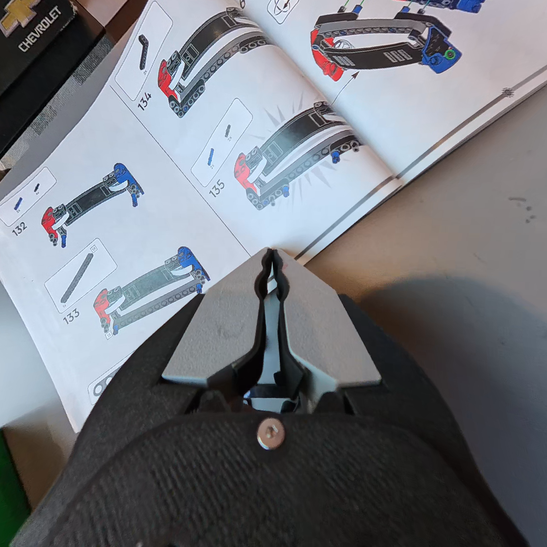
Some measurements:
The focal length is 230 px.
Question: Of the spot at (292, 102) and the spot at (4, 134), which has the smaller depth?
Options: the spot at (4, 134) | the spot at (292, 102)
Answer: the spot at (292, 102)

Question: Of the spot at (19, 190) and the spot at (454, 401), is the latter farther from the camera?
Options: No | Yes
Answer: No

Question: Quick sanity check: the spot at (367, 311) more than 3 inches out from the camera?
Options: No | Yes
Answer: Yes

Question: Quick one: depth of the spot at (536, 122)?
Options: 10.3 inches | 2.7 inches | 5.3 inches | 20.1 inches
Answer: 5.3 inches

Question: Tell me the distance from the viewpoint to the spot at (497, 99).
Options: 7.2 inches | 3.0 inches | 11.2 inches | 4.7 inches
Answer: 4.7 inches

